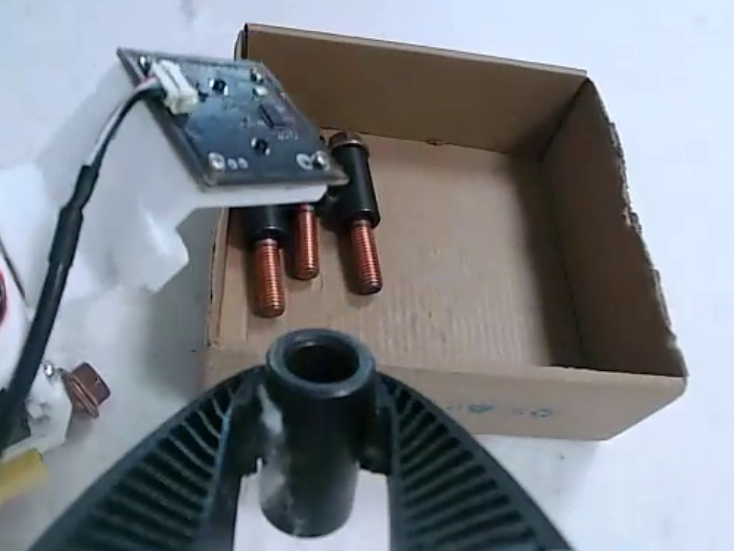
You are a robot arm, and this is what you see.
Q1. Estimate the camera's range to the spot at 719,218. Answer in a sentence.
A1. The distance between the lens and the spot at 719,218 is 13.2 in.

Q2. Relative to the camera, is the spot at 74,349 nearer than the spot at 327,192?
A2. Yes

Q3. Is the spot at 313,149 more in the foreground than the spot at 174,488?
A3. No

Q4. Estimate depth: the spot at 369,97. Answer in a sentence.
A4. By my estimate, the spot at 369,97 is 11.7 in from the camera.

